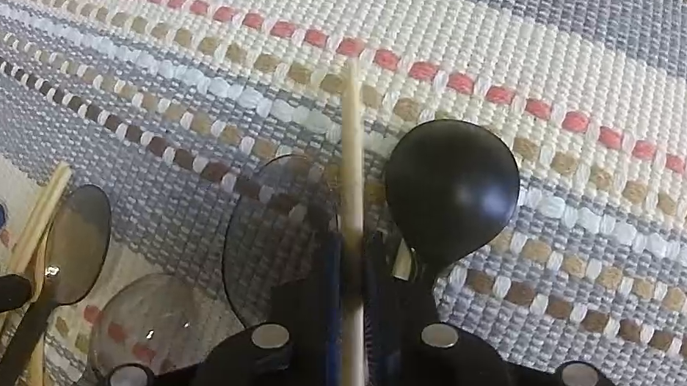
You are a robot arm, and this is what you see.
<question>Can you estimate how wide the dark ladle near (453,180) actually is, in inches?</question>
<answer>1.5 inches</answer>
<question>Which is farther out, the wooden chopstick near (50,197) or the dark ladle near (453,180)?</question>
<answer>the wooden chopstick</answer>
